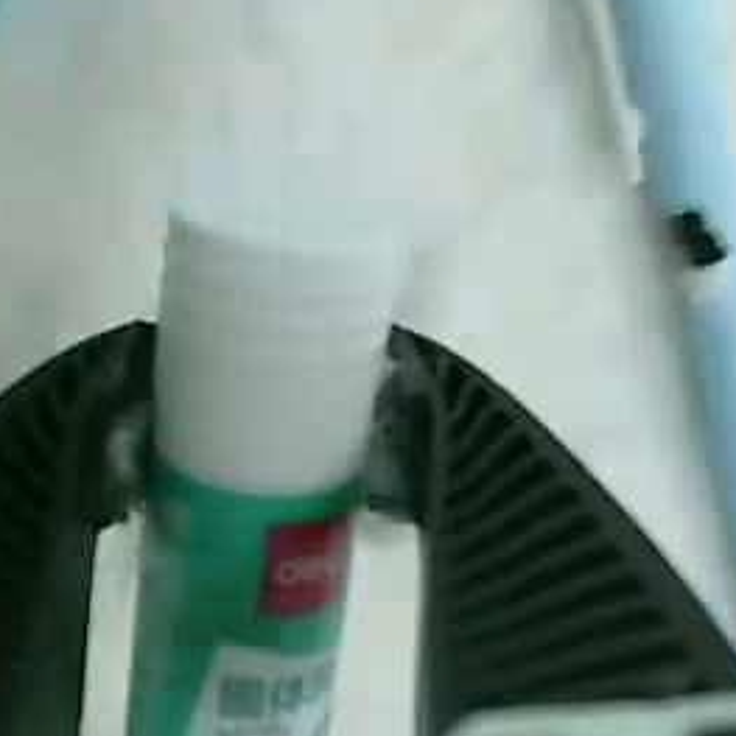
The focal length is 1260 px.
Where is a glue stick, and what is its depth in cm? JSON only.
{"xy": [275, 289], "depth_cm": 12.4}
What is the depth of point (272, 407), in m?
0.124
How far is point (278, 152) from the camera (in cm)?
24.4
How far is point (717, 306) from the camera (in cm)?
23.6
